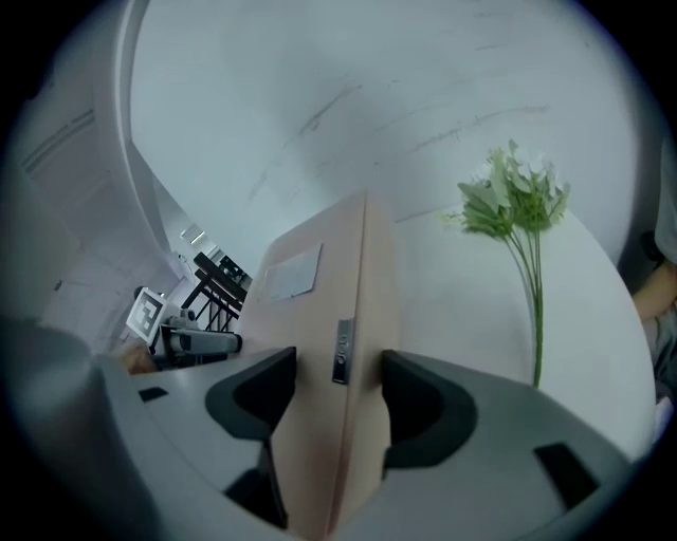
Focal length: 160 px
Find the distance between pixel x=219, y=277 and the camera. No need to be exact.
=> 176 cm
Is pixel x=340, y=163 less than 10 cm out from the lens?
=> no
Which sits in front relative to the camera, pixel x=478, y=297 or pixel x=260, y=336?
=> pixel x=260, y=336
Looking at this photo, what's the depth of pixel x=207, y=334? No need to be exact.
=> 15 cm
